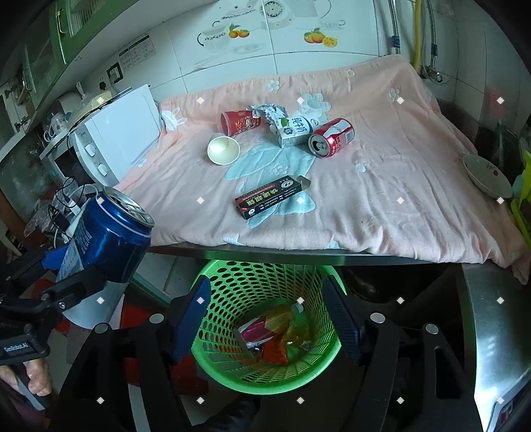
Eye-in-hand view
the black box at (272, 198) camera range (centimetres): 33
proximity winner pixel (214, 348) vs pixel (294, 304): pixel (214, 348)
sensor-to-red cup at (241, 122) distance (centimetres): 52
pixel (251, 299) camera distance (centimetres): 50
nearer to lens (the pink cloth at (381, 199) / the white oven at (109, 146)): pink cloth
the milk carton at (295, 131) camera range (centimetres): 43
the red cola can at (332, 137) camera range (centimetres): 37
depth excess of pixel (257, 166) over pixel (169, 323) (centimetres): 36
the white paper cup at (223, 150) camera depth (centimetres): 44
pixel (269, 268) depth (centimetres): 43
